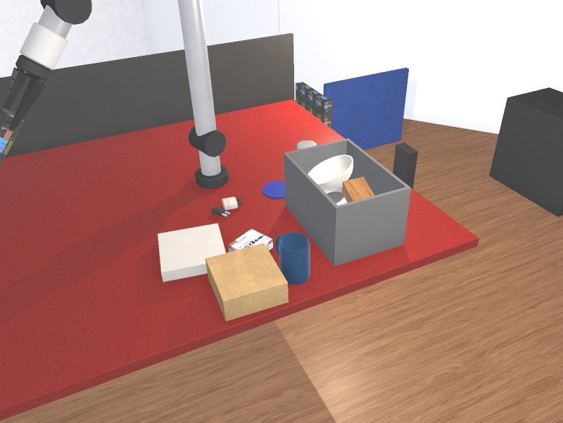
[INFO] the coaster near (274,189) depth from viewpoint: 149.0 centimetres.
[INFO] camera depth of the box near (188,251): 121.0 centimetres.
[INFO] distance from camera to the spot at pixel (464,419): 170.6 centimetres.
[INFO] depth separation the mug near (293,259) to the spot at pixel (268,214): 28.7 centimetres.
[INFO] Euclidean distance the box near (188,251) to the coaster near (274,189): 38.5 centimetres.
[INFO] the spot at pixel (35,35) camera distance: 103.2 centimetres.
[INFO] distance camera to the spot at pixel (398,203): 117.0 centimetres.
